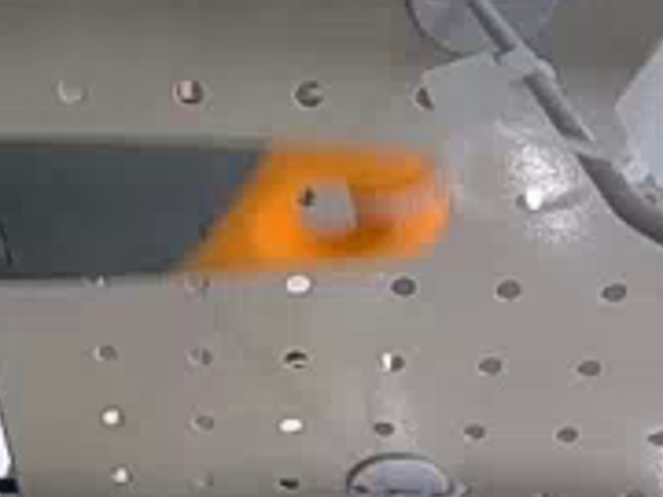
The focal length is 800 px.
The spot at <502, 469> is farther from the camera than the spot at <528, 248> by 5.3 centimetres.
Measured in 3D, the distance from the spot at <502, 469> to the spot at <506, 473> is 0.2 centimetres.
The spot at <506, 473> has a depth from the camera of 27.8 centimetres.
The distance between the lens and the spot at <506, 31> is 16.1 centimetres.
Between the spot at <510, 90> and the spot at <657, 369>, the one closer to the camera is the spot at <510, 90>.
Seen from the camera, the spot at <602, 266> lies at a depth of 22.9 centimetres.
